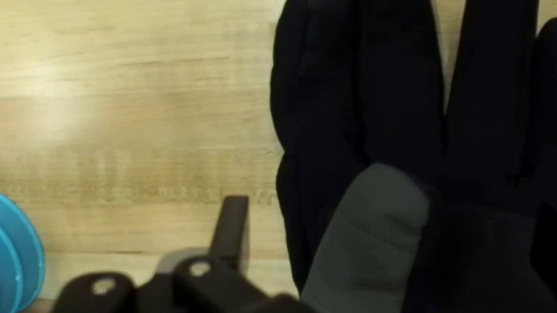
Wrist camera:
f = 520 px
Q1. What's the depth of the black glove at <398, 120> in this frame? Answer in inches.
A1. 7.5 inches, roughly.

Q2. Report the depth value at the spot at pixel <489, 301>. Answer in inches.
A2. Approximately 7.5 inches.

Q3. Which is further into the scene, the spot at pixel <411, 87> or the spot at pixel <179, 40>?
A3. Farther: the spot at pixel <179, 40>

